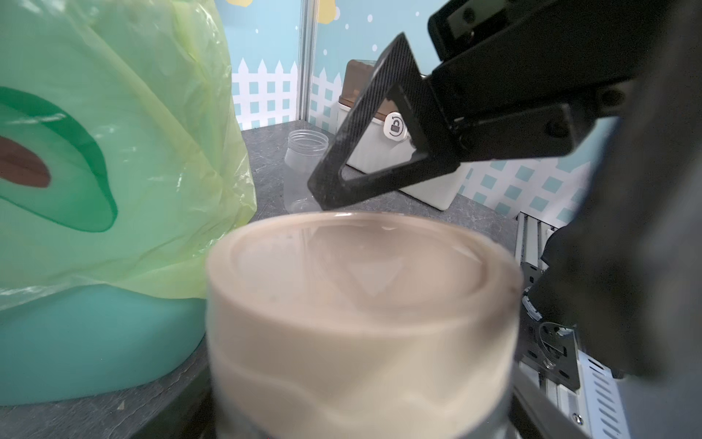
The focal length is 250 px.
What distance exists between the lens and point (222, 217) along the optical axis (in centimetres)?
17.8

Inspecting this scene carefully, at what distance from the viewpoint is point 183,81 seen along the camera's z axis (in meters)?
0.12

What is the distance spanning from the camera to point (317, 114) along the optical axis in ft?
2.81

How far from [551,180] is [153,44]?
2.330ft

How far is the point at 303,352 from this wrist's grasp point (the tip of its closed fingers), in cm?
5.7

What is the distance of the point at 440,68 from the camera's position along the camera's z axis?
0.379ft

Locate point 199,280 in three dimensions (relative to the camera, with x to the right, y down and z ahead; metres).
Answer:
(-0.111, 0.046, 0.176)

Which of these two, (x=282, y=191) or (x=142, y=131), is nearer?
(x=142, y=131)

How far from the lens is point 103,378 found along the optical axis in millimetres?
177

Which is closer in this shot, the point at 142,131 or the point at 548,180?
the point at 142,131

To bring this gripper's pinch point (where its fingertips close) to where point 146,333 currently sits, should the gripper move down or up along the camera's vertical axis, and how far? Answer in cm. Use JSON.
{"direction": "down", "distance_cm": 2.7}

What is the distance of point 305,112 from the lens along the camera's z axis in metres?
0.87

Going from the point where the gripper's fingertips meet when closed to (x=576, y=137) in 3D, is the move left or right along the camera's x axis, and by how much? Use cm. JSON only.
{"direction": "right", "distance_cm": 8.4}

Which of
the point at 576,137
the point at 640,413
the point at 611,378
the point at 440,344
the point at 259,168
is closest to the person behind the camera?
the point at 440,344

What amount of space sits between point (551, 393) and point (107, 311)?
415 millimetres

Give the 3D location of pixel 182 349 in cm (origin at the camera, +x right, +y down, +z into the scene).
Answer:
(-14.8, 11.0, 21.1)

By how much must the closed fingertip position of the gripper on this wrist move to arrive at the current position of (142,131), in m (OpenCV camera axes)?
(-0.094, -0.085, 0.014)

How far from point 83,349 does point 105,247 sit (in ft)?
0.29

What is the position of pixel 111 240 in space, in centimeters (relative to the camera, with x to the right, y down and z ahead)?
(-11.5, 1.2, 11.6)

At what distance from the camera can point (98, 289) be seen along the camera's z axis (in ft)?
0.42

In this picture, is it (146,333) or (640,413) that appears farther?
(640,413)

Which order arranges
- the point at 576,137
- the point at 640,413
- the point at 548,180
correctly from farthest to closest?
the point at 548,180 → the point at 640,413 → the point at 576,137

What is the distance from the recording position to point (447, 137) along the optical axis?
0.405 ft

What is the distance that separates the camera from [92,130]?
96 millimetres

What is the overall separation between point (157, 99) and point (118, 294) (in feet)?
0.35

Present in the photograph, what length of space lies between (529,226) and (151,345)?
684 millimetres

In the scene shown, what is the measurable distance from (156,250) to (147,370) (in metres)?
0.12
